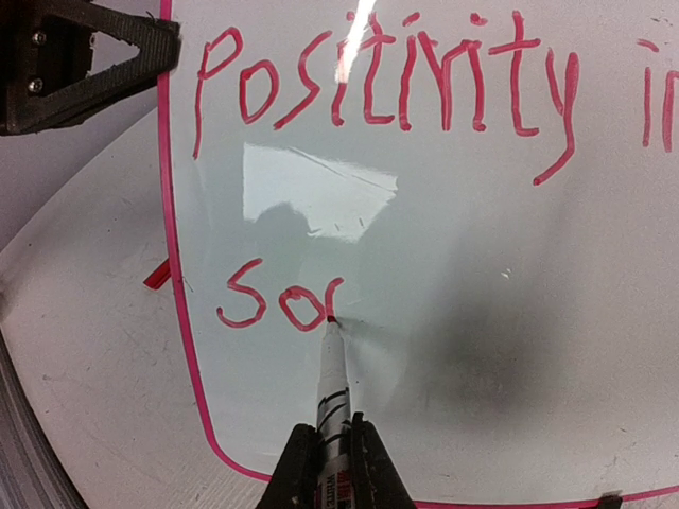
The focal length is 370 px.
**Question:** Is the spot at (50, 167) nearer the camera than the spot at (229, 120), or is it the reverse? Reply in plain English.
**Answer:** The spot at (229, 120), it seems.

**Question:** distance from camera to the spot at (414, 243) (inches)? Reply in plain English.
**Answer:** Depth: 4.8 inches.

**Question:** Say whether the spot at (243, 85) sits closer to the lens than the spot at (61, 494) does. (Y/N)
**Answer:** Y

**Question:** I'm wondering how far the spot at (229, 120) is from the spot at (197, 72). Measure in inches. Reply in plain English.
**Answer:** The distance is about 1.0 inches.

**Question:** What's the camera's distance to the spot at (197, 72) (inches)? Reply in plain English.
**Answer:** Somewhere near 4.9 inches.

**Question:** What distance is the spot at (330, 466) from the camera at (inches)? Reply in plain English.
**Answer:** About 3.0 inches.

